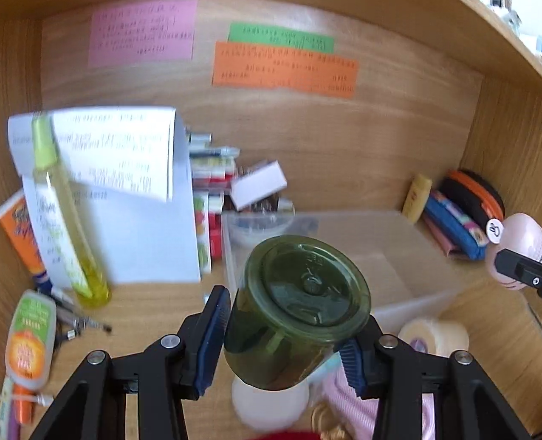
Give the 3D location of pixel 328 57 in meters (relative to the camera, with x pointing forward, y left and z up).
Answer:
(0.315, -0.079, 0.232)

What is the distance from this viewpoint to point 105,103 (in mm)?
278

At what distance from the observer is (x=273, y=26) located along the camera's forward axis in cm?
27.5

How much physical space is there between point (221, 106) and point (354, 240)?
0.268 metres

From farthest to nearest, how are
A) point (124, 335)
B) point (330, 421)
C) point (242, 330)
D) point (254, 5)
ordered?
point (254, 5) → point (124, 335) → point (330, 421) → point (242, 330)

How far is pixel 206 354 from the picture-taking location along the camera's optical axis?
7.4cm

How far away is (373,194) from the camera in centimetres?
47.3

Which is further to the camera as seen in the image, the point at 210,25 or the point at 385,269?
the point at 385,269

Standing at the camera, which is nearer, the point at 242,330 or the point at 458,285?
the point at 242,330

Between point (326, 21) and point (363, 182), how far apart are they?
287mm

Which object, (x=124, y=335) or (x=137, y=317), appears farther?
(x=137, y=317)

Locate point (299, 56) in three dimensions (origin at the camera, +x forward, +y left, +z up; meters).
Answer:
(0.307, -0.036, 0.225)

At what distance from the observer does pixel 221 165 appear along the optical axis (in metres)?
0.268

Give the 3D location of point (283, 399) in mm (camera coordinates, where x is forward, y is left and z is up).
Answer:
(173, -9, -142)

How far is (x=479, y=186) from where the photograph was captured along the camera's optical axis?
378mm

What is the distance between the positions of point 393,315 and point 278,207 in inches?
8.22

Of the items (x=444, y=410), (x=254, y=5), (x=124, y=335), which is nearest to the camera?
(x=444, y=410)

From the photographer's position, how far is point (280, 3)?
256 mm

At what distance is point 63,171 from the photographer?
0.178 meters

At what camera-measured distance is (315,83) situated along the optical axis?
337mm

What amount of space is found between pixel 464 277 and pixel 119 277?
0.530 meters

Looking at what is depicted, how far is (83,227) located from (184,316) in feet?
0.500

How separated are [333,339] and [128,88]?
362mm
